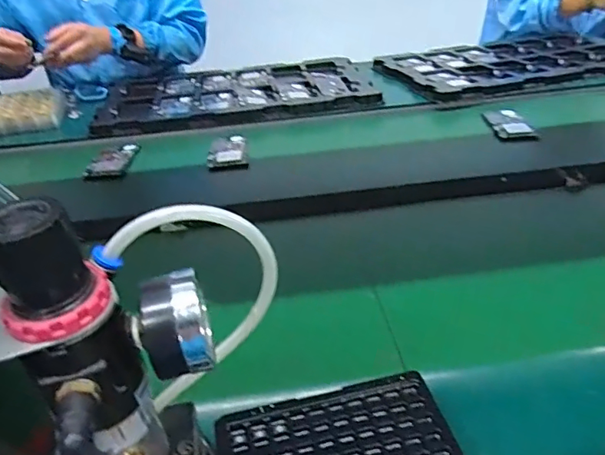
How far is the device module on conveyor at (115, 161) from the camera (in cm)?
90.0
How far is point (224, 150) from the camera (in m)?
0.90
